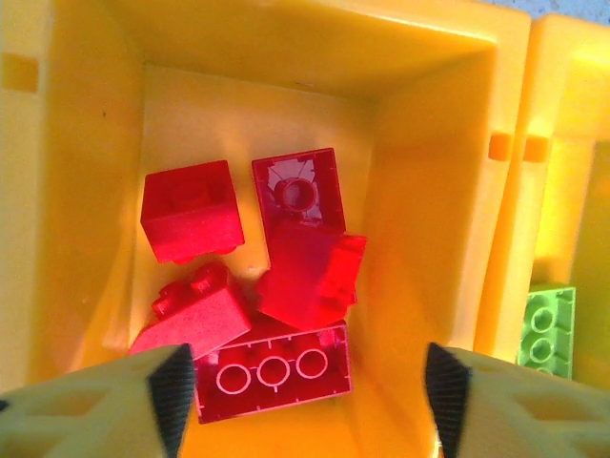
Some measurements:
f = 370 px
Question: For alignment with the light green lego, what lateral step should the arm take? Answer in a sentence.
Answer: For the fingers to line up with the light green lego, the hand should shift 0.121 m right.

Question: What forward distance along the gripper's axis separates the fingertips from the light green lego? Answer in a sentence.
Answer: The forward offset of the light green lego from the gripper's fingertips along the tool axis is 0.076 m.

